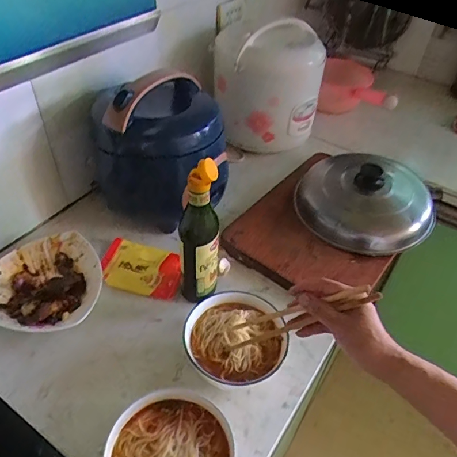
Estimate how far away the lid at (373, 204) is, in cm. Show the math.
Opposite edges: (293, 204), (433, 204)
Real size ≈ 27.3 cm
Size in pixels = 433 − 293 = 140 px
Focal length ≈ 410 px
Depth = focal length × real size / size in pixels = 410 × 27.3 / 140 = 80.0 cm
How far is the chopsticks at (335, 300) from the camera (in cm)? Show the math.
Opposite edges: (228, 347), (382, 296)
Real size ≈ 20.1 cm
Size in pixels = √((382 − 228)² + (347 − 296)²) = 162 px
Depth = focal length × real size / size in pixels = 410 × 20.1 / 162 = 50.9 cm
